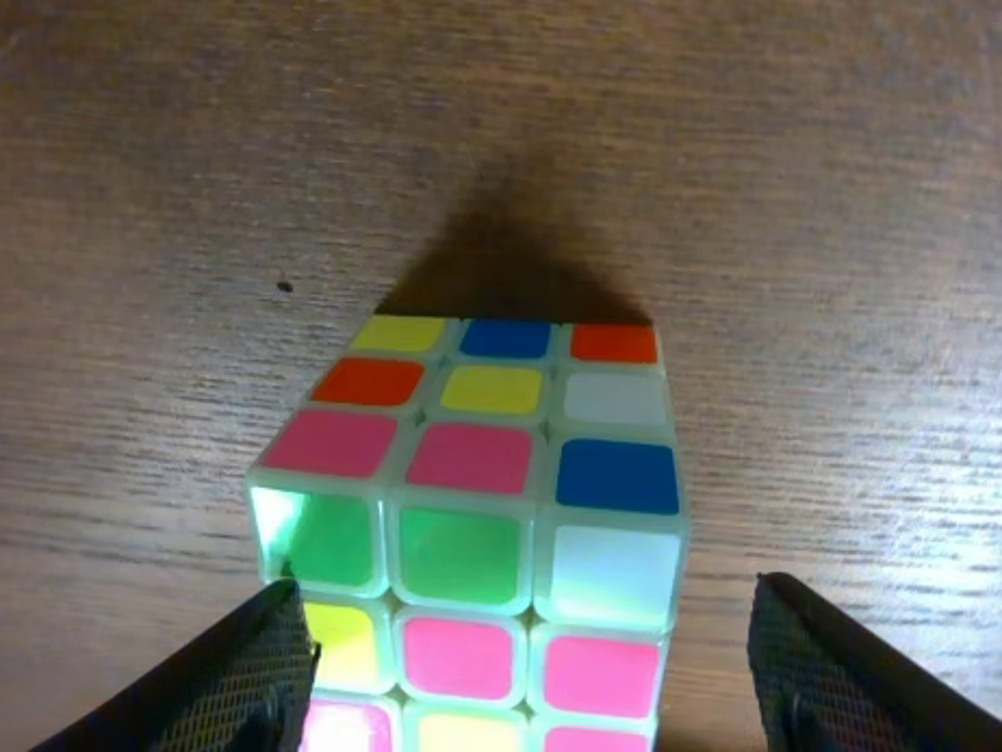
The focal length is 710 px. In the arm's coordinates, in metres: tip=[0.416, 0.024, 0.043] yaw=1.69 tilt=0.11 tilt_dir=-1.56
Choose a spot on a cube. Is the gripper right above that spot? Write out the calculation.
Cube: at (460, 651)
Spot straight below the gripper: (530, 612)
Offset right in the image ≈ -0.009 m
Offset up in the image ≈ -0.006 m
Image right, in the arm's axes = (cos(yaw), sin(yaw)) = (cos(1.69), sin(1.69)) = (-0.119, 0.993)
Image up, in the arm's axes = (-sin(yaw), cos(yaw)) = (-0.993, -0.119)
Move = offset right × image right + offset up × image up = -0.009 × (-0.119, 0.993) + (-0.006) × (-0.993, -0.119) = (0.007, -0.008) m
New position = tip + move = (0.416, 0.024) + (0.007, -0.008) = (0.423, 0.016) m
Distance to move = √(0.007² + (-0.008)²) = 0.011 m
Lined up (within 0.02 m)? 0.011 < 0.02, so yes
